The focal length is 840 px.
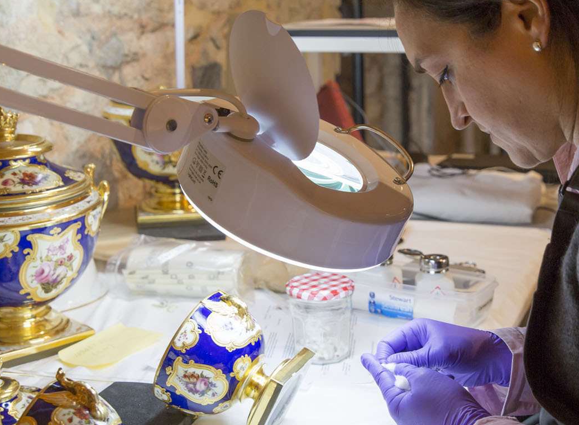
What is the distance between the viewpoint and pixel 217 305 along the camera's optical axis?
1055 mm

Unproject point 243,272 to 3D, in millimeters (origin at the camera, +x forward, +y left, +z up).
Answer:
(1487, 81, -105)

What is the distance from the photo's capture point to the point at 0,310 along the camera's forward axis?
1254 mm

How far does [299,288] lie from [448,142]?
3466mm

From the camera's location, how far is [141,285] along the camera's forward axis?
147 centimetres

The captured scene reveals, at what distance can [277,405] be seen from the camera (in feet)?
3.24

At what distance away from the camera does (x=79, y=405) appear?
0.80 metres

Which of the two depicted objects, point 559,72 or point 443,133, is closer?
point 559,72

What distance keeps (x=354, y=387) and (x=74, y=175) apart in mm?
527

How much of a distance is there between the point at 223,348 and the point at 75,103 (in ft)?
3.22

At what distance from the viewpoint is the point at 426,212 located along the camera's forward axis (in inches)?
79.7

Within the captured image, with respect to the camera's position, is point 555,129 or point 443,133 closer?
point 555,129

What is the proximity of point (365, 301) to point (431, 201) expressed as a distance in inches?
25.8

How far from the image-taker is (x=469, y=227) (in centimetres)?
194

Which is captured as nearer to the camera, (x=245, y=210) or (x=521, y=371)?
(x=245, y=210)

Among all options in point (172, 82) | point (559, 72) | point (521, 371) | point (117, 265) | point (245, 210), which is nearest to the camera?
point (245, 210)

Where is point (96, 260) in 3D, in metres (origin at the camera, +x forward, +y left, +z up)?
(1.61, 0.37, -0.09)

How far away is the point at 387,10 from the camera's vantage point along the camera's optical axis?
1.04 meters

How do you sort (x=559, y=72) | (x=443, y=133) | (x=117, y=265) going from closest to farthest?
(x=559, y=72) → (x=117, y=265) → (x=443, y=133)

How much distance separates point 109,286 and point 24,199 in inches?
14.1

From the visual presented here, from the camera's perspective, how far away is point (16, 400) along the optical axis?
103cm

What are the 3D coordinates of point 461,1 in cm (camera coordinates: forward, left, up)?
(86, -18, 22)

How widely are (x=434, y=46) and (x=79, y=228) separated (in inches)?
24.0
